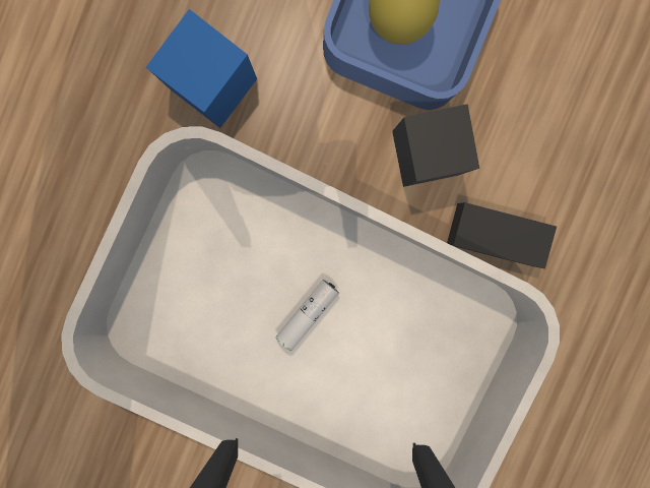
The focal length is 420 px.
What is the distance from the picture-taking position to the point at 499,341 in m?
0.293

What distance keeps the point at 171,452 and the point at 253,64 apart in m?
0.272

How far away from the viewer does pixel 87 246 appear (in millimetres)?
286

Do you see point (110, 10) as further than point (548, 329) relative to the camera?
Yes

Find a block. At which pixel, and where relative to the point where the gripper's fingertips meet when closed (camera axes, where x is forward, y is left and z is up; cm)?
(436, 145), offset (10.9, -6.6, 12.7)

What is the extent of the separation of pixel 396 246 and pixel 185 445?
0.661ft

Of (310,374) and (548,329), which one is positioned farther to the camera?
(310,374)

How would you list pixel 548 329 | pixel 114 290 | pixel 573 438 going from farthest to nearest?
pixel 573 438 > pixel 114 290 > pixel 548 329

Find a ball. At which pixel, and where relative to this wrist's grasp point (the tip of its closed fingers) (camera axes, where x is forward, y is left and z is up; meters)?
[402, 18], offset (0.104, -0.045, 0.199)

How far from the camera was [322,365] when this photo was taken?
29.1 cm

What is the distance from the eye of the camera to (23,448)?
29.2 centimetres

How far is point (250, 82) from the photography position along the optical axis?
0.277 m

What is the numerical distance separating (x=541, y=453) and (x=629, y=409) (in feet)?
0.229

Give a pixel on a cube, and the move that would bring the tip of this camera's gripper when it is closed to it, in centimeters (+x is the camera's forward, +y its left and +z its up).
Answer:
(203, 68), offset (10.1, 7.0, 16.9)

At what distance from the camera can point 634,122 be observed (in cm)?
29.1

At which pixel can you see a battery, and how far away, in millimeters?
[307,315], 275 millimeters

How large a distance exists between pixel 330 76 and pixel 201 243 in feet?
0.465

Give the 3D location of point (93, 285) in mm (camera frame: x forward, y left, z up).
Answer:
(246, 134, -24)

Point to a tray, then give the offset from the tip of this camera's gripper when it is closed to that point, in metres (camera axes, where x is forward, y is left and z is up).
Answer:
(359, 368), offset (0.150, -0.023, -0.017)

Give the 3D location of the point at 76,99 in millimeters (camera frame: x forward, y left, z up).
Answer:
(282, 165, 96)

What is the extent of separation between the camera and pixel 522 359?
272mm

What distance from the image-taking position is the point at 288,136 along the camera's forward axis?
0.939 ft
